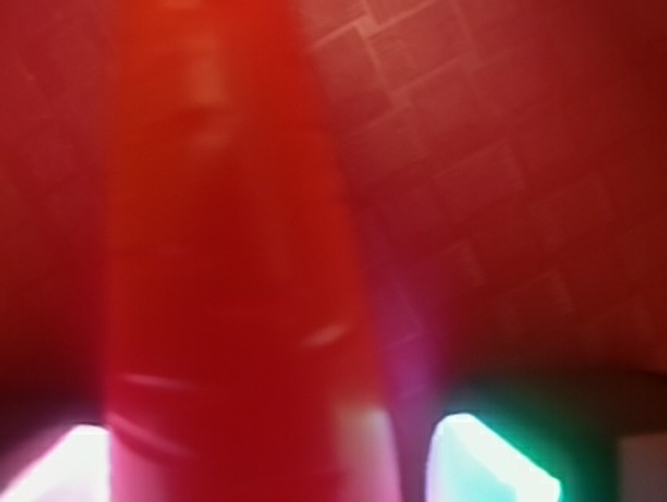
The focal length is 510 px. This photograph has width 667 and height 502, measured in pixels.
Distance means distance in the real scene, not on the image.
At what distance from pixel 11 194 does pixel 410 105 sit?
0.167 ft

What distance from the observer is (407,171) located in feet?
0.211

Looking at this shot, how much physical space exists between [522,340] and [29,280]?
0.066 m

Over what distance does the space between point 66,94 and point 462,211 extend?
0.051 metres

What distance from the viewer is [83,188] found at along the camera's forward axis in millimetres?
58

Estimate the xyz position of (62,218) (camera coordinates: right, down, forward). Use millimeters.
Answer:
(-34, -4, 59)

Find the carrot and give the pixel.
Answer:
[230,243]

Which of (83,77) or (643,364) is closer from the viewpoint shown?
(83,77)

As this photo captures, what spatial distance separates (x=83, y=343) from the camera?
0.203 ft

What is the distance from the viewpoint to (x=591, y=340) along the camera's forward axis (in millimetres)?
73

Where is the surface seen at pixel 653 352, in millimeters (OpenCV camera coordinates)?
(45, 14, 75)

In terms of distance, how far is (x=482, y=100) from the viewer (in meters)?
0.064

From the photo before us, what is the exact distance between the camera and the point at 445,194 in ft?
0.216

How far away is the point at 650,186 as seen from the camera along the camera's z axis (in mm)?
69

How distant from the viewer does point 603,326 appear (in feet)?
0.240

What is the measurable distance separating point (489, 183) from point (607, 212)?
17mm
